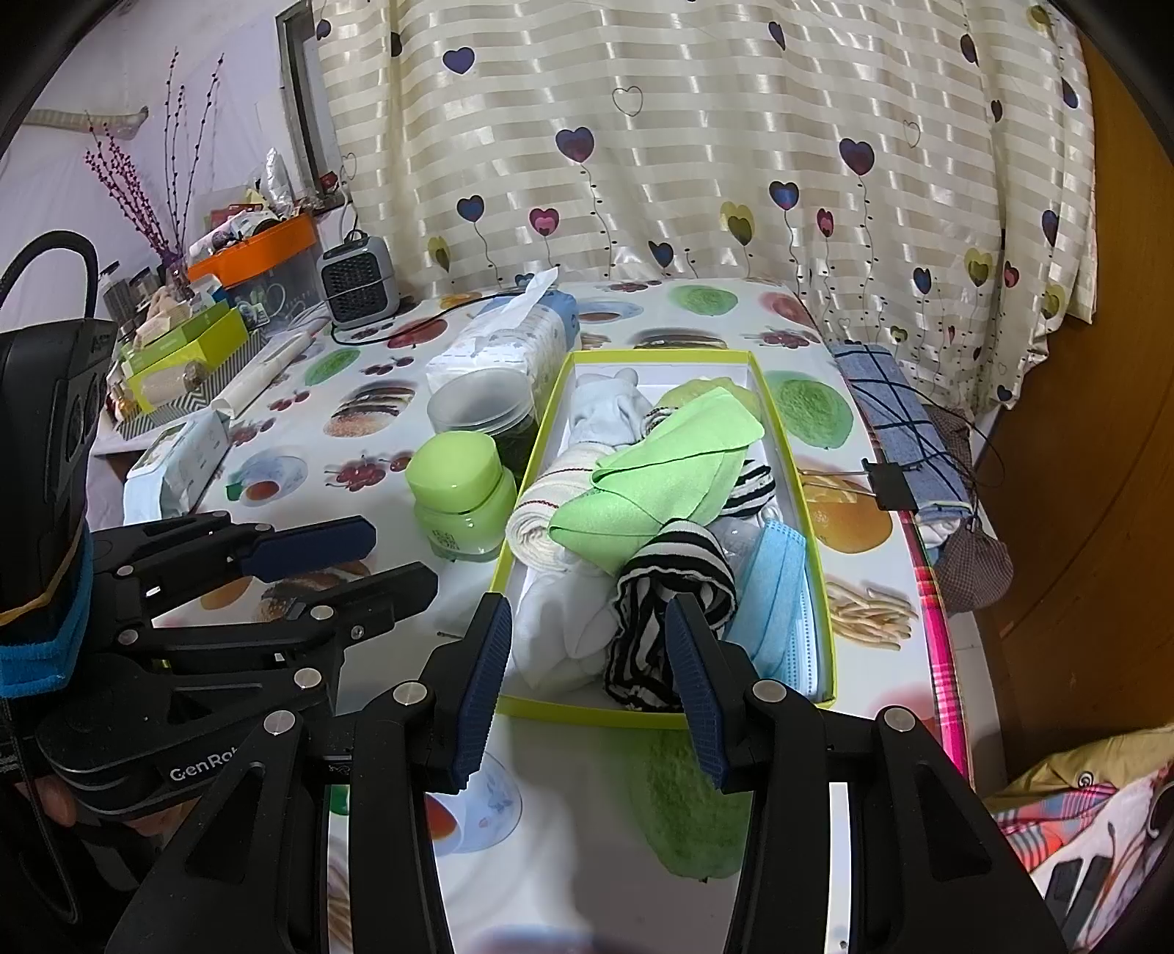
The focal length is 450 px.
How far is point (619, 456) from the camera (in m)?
0.179
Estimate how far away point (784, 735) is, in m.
0.064
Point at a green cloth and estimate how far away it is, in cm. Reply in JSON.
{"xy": [682, 472], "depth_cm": 17.5}
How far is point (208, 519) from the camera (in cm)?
13.9
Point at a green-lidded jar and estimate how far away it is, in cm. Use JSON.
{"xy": [462, 488], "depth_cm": 22.0}
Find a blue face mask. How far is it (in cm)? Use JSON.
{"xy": [772, 621], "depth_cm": 16.8}
